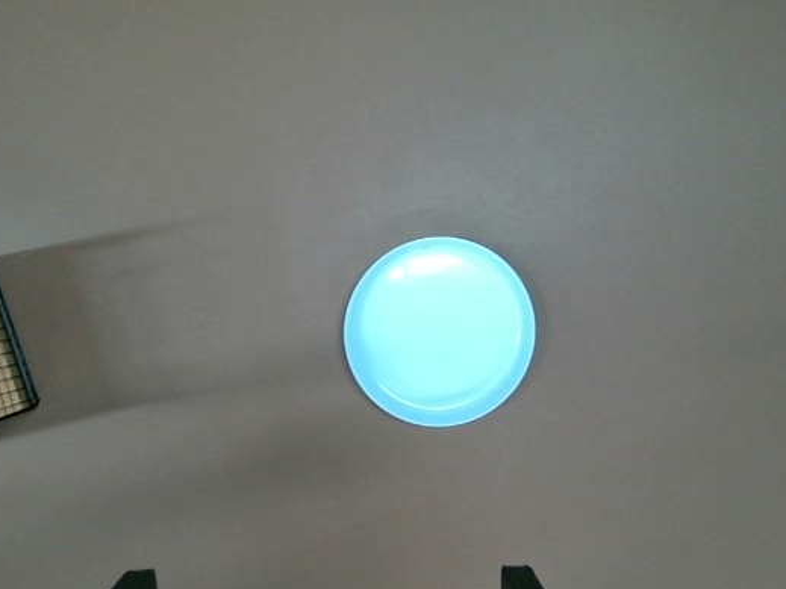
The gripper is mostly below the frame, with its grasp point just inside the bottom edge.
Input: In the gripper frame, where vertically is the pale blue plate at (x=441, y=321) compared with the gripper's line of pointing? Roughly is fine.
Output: up 5 centimetres
